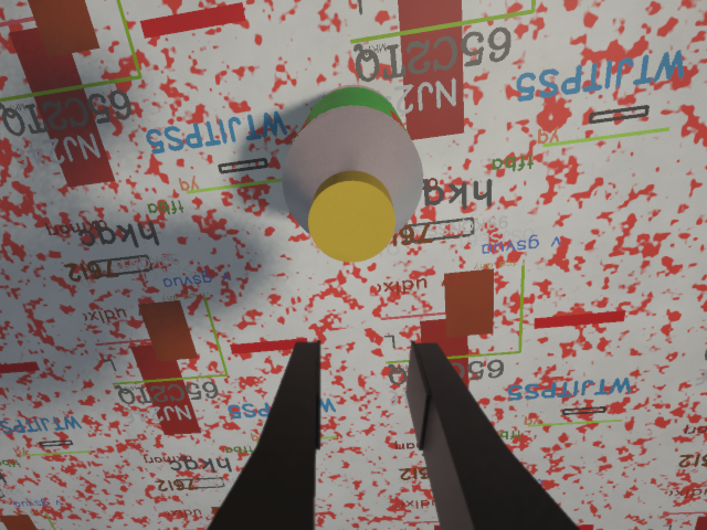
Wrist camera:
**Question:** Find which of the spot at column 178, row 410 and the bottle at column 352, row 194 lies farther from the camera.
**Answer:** The spot at column 178, row 410.

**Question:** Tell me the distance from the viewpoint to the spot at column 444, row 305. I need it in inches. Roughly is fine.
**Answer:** Approx. 14 in.

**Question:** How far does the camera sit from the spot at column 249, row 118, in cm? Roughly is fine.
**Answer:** Approx. 30 cm.

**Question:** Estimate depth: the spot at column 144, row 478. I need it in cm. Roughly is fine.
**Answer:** Approx. 44 cm.

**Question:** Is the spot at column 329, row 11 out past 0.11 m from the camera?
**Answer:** Yes.

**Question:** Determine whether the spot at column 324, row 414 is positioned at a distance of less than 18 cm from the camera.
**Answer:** No.

